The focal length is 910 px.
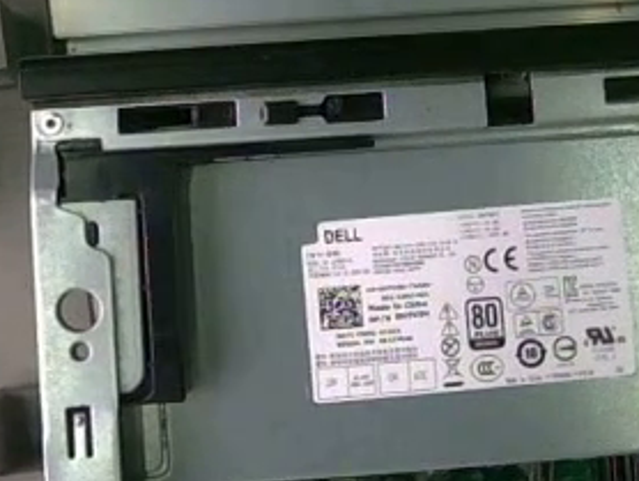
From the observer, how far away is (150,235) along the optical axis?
0.667 feet

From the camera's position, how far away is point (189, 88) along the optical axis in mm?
206

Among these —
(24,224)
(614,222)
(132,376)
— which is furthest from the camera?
(24,224)

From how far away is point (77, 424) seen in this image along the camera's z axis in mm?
200

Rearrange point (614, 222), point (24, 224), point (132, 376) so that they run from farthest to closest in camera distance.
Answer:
point (24, 224) > point (614, 222) > point (132, 376)

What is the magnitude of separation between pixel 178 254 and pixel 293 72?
0.049 metres

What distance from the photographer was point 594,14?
383 millimetres

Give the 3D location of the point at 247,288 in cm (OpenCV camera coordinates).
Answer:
(-1.7, 1.1, 21.6)

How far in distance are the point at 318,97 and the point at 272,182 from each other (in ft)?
0.077

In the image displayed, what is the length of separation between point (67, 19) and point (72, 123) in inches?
7.18

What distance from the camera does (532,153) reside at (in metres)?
0.220

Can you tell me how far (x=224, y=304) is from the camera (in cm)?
21.6

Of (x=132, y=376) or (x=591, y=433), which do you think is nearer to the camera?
(x=132, y=376)

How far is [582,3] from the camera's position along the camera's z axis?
382 mm

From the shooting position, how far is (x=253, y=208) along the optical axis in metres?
0.215

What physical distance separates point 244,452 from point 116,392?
0.036 meters

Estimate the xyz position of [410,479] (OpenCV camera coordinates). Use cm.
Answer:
(3.4, 9.2, 36.1)

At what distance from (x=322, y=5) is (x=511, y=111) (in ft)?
0.591

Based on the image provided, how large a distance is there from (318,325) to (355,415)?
23mm

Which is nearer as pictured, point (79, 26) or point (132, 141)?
point (132, 141)

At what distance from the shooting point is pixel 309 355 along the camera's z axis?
0.218 meters

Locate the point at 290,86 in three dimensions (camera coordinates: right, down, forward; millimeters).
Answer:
(-7, -35, 206)
